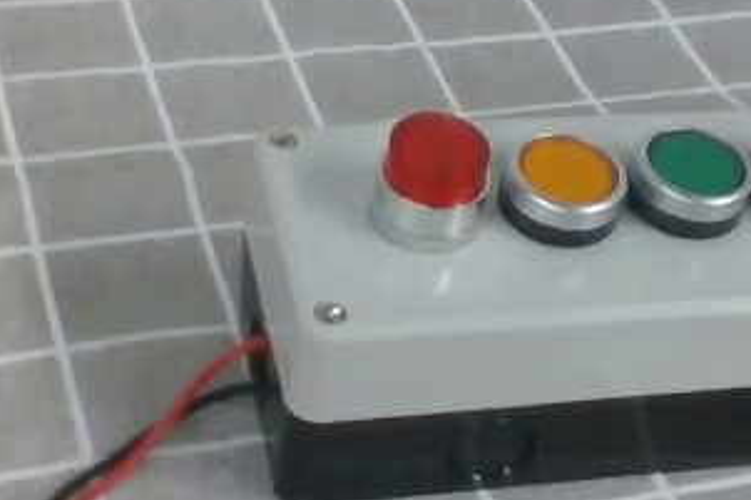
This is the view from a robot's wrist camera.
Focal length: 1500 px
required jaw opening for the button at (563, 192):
2.7 centimeters
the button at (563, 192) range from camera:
34.8 centimeters
